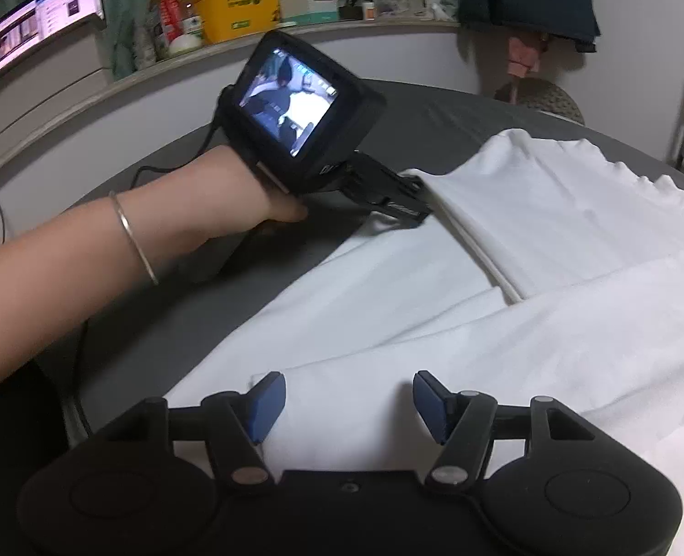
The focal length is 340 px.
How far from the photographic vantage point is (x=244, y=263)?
10.12 inches

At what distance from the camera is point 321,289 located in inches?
8.68

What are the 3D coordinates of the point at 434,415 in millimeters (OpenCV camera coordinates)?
(30, 45, 102)

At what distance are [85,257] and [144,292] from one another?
103mm

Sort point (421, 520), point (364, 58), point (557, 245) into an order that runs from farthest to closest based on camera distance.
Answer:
1. point (364, 58)
2. point (557, 245)
3. point (421, 520)

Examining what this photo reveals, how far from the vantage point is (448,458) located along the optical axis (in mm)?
58

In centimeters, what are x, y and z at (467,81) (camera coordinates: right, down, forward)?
(56.8, -91.0, 130.1)

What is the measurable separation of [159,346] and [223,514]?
0.642ft

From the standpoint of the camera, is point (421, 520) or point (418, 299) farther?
point (418, 299)

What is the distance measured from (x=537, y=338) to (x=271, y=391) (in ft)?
0.49

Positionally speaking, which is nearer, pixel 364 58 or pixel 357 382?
pixel 357 382

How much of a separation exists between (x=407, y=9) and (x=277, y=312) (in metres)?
1.29

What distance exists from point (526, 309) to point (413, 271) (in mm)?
79

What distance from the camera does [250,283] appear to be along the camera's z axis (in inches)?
9.52

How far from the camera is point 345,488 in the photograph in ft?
0.17

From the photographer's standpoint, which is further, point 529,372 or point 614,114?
point 614,114

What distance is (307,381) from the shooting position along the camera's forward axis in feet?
0.55

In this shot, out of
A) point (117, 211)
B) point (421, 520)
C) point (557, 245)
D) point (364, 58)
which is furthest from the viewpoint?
point (364, 58)

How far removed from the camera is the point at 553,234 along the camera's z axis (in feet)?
0.78

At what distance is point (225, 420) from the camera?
76 mm

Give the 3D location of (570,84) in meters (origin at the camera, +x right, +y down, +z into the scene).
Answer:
(1.061, -0.924, 1.138)

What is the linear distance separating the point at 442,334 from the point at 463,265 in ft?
0.22

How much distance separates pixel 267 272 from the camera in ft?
0.81
